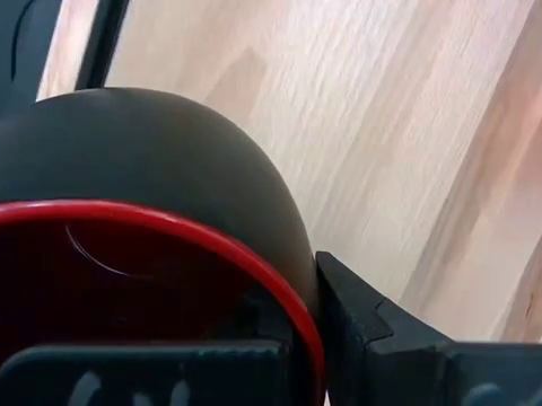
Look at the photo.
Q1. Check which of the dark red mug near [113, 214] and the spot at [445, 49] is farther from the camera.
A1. spot at [445, 49]

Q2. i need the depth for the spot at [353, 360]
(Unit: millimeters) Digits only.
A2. 62

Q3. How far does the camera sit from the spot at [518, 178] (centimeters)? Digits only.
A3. 26.6

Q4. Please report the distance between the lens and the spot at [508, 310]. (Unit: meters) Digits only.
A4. 0.288

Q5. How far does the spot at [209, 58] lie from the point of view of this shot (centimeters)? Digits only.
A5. 18.2

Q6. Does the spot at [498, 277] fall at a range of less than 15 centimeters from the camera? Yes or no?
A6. No.

